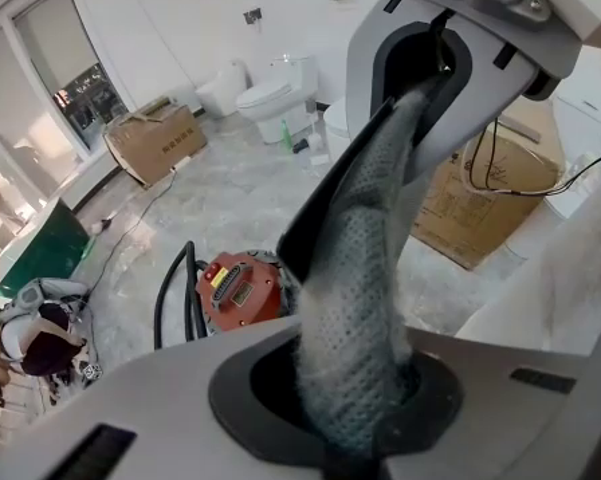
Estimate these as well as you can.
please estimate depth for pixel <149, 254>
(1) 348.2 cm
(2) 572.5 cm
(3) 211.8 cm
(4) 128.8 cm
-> 4
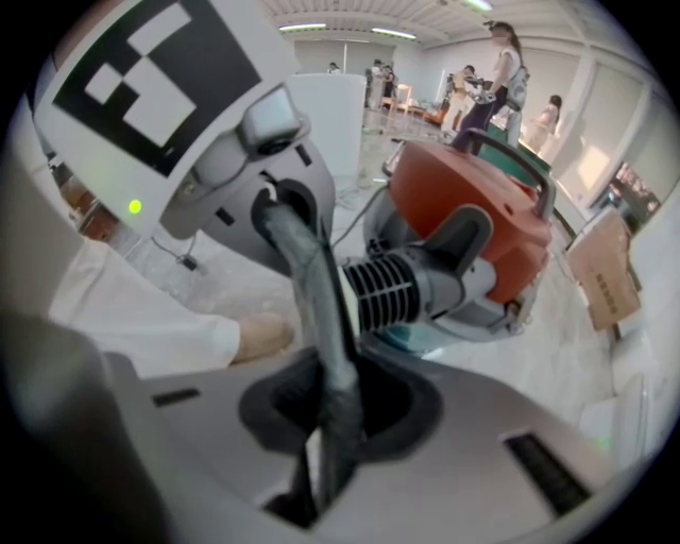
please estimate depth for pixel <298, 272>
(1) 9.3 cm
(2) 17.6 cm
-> 1
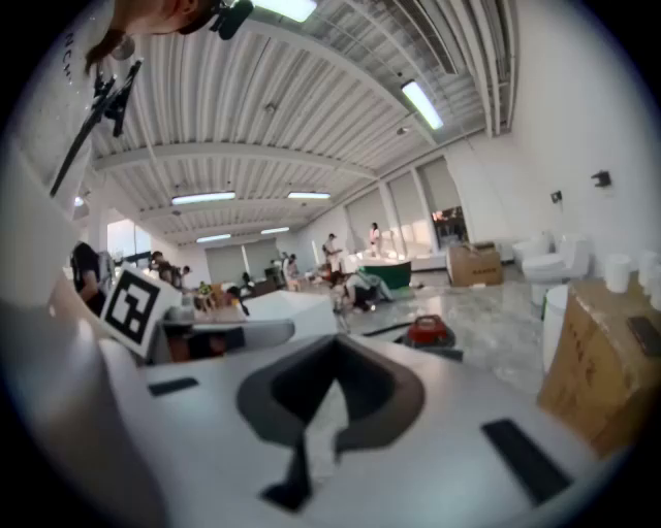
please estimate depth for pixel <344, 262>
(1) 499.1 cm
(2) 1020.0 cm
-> 1
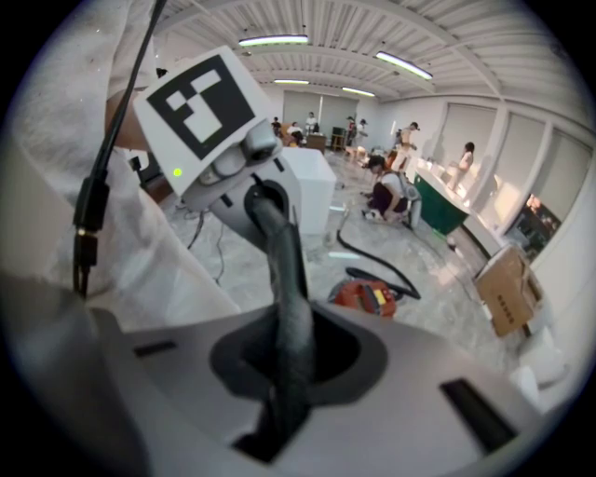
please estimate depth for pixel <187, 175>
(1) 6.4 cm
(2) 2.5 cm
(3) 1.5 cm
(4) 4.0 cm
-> 1
